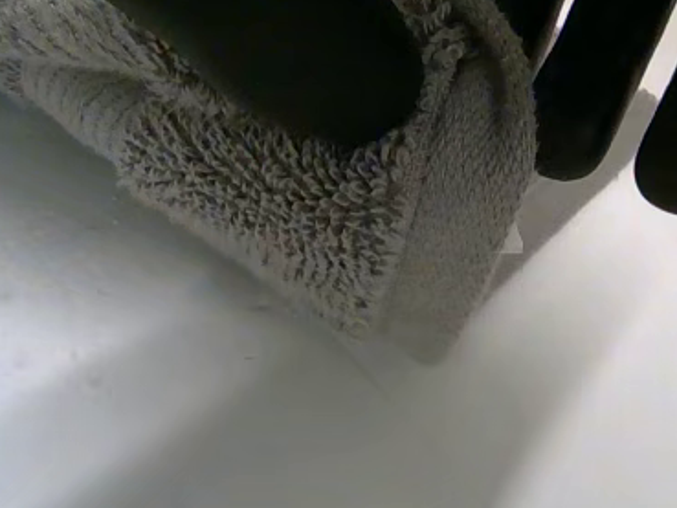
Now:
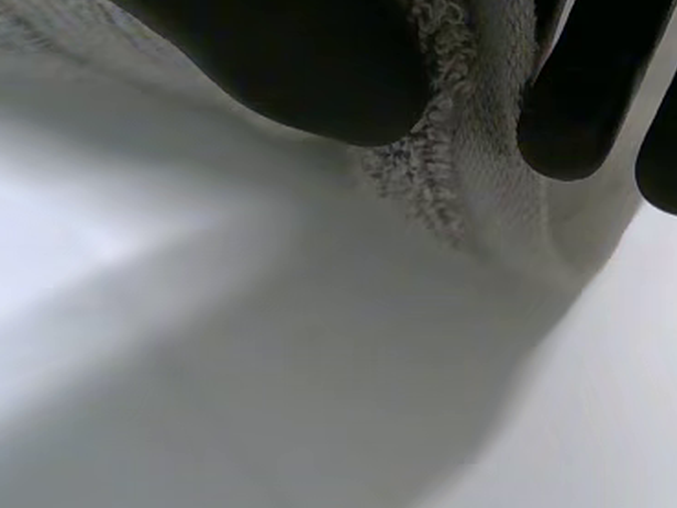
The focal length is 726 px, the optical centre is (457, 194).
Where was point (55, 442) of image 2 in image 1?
[269, 408]
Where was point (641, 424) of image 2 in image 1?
out of view
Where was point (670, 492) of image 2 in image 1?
out of view
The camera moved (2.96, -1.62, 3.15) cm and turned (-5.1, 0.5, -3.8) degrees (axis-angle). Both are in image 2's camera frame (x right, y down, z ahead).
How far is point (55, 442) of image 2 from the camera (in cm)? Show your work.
In image 1: (269, 408)
Lens distortion: small
Corrected for the turn = (269, 408) rotated by (5.1, -0.5, 3.8) degrees = (255, 327)
Parallax in x = 255 - 55 = 200 px
Pixels from centre = 255 - 457 = -202 px
Depth = (focal length × move right - pixels from centre × move ahead) / parallax = (726 × 2.96 - (-202) × 3.15) / 200 = (2148.96 - (-636.3)) / 200 = 2785.26 / 200 = 13.9 cm
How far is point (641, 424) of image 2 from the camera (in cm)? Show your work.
In image 1: out of view, so can't triangulate
Depth ≈ 22.4 cm
